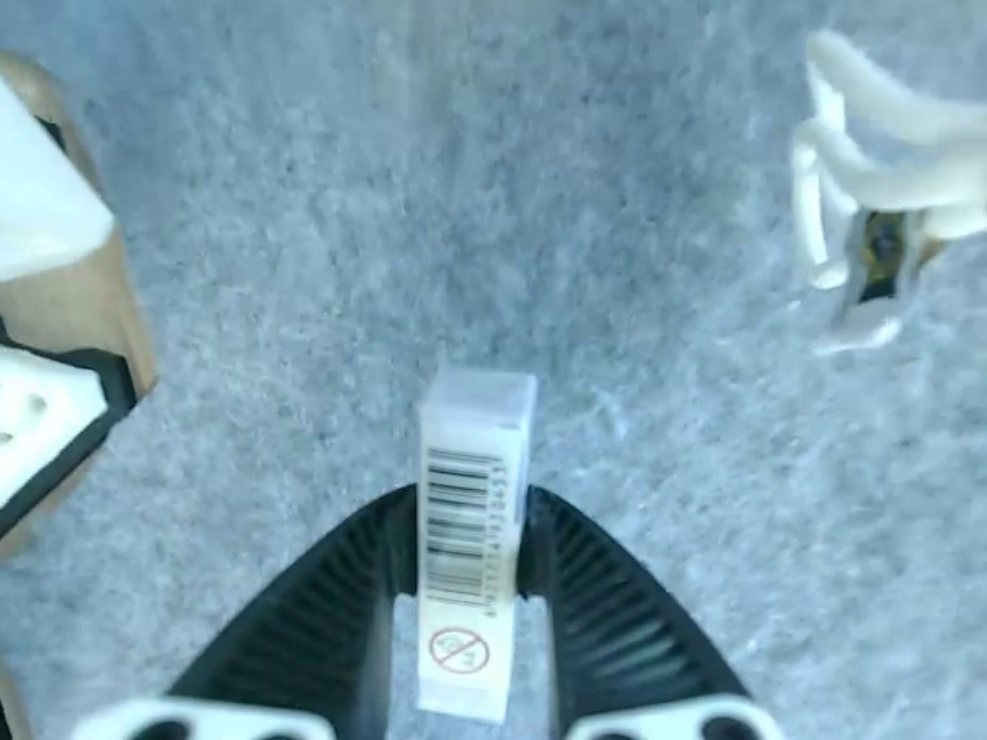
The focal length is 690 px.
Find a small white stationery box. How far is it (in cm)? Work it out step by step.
Location: (478, 463)
Edges: (418, 539), (519, 548)
Span in the image = sqrt((519 - 418)^2 + (548 - 539)^2) = 101 px
Physical span ≈ 1.7 cm
Depth = focal length * physical span / span in the image = 690 * 1.7 / 101 = 11.6 cm
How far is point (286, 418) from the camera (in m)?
0.17
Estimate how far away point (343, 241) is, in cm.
16.7
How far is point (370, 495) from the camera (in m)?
0.17
